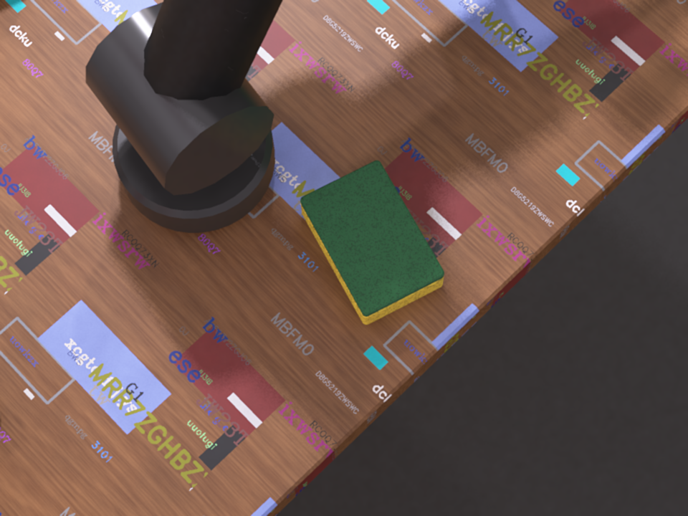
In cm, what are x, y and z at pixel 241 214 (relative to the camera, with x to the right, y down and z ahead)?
(-6.8, -2.9, 96.5)

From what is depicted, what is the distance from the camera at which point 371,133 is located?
994 millimetres

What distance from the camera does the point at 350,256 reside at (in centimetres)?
93.9

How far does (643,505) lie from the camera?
1.578 metres

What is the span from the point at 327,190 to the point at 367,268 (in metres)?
0.059

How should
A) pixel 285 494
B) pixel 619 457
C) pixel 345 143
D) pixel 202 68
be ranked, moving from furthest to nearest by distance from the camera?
pixel 619 457, pixel 345 143, pixel 285 494, pixel 202 68

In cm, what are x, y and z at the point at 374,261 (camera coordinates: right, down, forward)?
(1.9, 0.2, 93.8)

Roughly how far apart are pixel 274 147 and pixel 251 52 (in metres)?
0.163

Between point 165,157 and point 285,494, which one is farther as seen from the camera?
point 285,494

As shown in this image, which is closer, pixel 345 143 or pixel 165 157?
pixel 165 157

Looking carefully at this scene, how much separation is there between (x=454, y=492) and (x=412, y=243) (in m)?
0.700

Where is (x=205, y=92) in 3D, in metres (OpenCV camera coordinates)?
(-0.080, -0.095, 0.846)

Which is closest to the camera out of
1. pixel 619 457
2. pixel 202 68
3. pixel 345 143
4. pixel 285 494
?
pixel 202 68

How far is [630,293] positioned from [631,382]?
103 millimetres

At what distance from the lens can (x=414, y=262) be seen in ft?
3.075

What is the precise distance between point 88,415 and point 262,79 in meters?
0.258

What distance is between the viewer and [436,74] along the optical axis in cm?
100.8

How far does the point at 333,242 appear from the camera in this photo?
3.093 ft

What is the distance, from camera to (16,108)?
1.005m

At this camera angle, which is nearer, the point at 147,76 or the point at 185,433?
the point at 147,76

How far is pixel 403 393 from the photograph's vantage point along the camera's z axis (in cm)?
162.2

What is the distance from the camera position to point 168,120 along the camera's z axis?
0.853 metres

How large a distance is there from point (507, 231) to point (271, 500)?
23.4 centimetres
